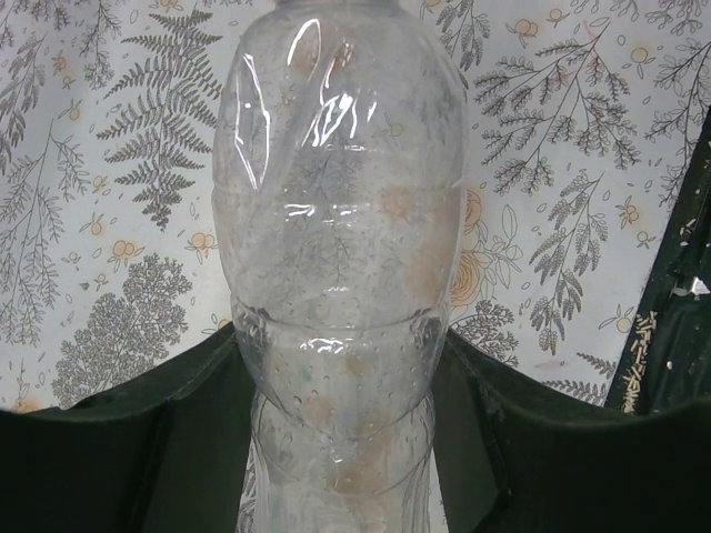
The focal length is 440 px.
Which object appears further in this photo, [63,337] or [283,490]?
[63,337]

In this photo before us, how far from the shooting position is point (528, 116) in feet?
0.863

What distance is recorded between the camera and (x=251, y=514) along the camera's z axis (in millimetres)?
272

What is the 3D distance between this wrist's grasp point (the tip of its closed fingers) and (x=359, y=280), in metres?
0.070

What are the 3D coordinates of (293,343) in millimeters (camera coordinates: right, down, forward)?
(-10, 14, 86)

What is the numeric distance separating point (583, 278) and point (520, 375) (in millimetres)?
190

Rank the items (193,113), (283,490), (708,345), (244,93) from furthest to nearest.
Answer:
(193,113) → (708,345) → (283,490) → (244,93)

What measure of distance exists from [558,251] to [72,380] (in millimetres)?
331

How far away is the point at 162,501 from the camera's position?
0.071m

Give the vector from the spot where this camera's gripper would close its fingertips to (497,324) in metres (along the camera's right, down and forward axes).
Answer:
(0.091, 0.014, 0.109)

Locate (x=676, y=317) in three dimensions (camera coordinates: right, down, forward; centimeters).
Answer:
(19.0, 2.7, 24.8)

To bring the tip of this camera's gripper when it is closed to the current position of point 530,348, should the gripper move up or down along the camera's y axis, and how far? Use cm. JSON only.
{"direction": "down", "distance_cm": 2.7}

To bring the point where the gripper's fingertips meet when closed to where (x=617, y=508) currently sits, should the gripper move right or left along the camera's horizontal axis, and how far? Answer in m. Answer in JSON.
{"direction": "right", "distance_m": 0.029}

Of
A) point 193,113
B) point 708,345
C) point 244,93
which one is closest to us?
point 244,93

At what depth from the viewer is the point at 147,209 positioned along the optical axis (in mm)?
301

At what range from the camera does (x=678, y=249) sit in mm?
250

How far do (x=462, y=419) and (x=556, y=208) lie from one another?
0.673 feet

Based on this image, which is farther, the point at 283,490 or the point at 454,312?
the point at 454,312

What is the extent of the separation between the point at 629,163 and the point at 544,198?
0.168 feet

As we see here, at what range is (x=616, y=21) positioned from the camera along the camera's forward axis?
25.8cm

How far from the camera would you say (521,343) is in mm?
255

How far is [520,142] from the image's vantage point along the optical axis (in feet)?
0.862

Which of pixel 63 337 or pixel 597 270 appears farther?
pixel 63 337

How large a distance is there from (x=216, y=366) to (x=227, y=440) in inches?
0.82

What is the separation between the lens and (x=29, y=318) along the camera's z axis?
0.311 metres

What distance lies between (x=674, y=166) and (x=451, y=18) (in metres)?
0.160

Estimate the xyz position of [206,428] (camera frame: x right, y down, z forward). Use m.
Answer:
(-0.029, 0.033, 0.090)
